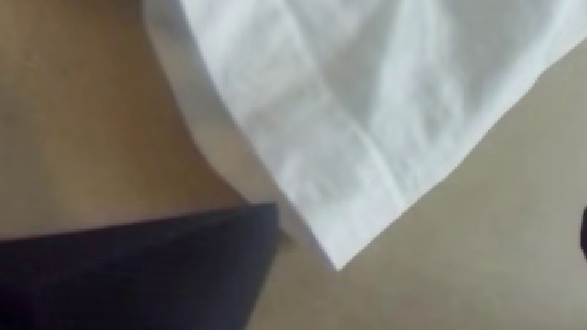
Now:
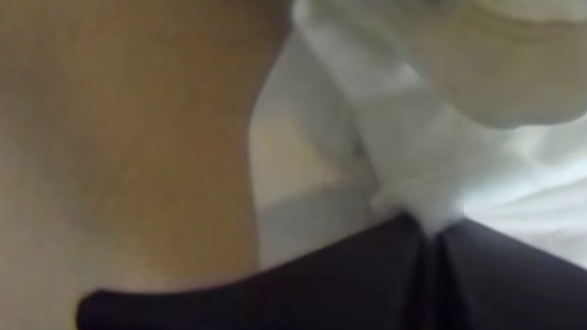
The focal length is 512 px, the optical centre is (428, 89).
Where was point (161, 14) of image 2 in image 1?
out of view
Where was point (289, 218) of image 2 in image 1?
[149, 54]
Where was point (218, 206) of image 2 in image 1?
[97, 63]
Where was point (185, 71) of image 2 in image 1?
out of view
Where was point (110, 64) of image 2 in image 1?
out of view
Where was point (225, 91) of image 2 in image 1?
out of view
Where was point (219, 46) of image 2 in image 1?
out of view
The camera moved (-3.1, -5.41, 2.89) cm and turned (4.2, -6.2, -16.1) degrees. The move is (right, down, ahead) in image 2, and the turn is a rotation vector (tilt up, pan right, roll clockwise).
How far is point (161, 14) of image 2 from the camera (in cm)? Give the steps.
In image 1: out of view, so can't triangulate
Depth: about 11.6 cm
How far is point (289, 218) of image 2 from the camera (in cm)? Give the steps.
In image 1: (149, 54)
Lens distortion: too large to triangulate
Depth: about 12.2 cm
